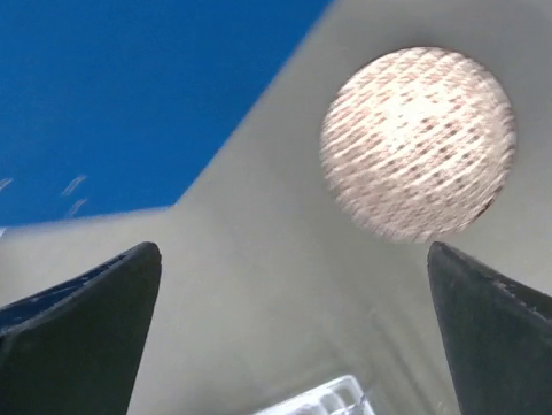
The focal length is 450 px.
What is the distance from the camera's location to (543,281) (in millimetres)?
290

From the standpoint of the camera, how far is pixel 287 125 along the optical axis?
1.297ft

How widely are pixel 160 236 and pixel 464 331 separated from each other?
0.43 metres

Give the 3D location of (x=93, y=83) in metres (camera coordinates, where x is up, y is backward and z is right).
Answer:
(0.076, -0.280, -0.112)

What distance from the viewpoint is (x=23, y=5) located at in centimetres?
21.7

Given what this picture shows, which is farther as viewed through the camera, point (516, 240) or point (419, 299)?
point (419, 299)

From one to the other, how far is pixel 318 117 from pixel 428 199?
14.7 cm

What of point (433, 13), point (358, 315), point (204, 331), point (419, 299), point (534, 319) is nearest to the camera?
point (534, 319)

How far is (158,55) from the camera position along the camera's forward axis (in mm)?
290

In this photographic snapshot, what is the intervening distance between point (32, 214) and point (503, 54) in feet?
1.19

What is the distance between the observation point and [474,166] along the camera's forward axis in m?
0.25

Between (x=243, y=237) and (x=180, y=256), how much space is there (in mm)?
90

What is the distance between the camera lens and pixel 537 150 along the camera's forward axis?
11.21 inches

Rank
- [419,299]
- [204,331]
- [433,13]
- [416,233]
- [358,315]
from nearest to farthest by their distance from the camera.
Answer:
[416,233]
[433,13]
[419,299]
[358,315]
[204,331]

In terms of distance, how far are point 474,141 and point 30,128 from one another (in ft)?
0.87

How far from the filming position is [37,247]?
655 millimetres

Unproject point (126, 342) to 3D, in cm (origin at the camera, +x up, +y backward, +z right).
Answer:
(-3.6, -12.3, -3.9)

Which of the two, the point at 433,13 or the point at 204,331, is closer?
the point at 433,13

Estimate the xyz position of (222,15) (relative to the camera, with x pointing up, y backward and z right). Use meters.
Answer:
(0.125, -0.290, -0.035)

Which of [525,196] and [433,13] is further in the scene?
[433,13]

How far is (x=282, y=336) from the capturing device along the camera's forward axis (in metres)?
0.42

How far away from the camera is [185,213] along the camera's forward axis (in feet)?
1.57

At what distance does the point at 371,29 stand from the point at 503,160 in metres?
0.16
